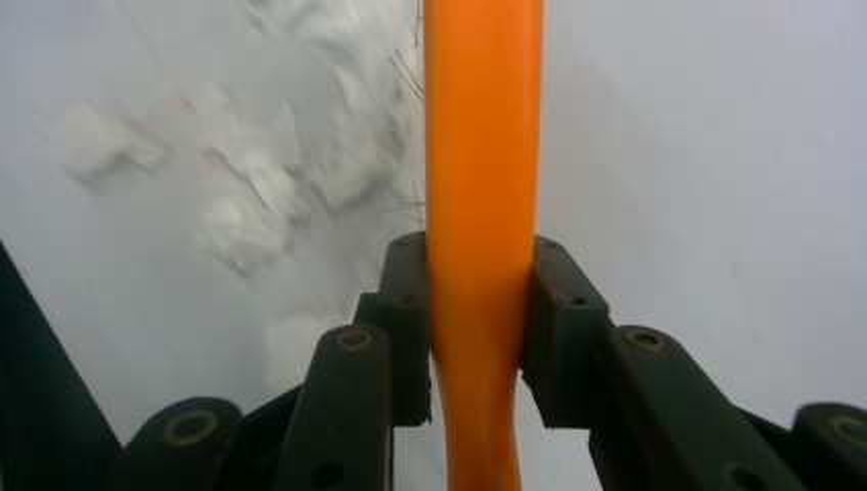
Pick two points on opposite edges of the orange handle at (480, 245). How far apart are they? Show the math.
Real span ≈ 2.0 cm
Edges: (428, 245), (530, 245)
Span in pixels = 530 − 428 = 102 px
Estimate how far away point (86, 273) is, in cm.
20.9
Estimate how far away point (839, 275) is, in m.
0.226
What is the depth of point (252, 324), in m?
0.208
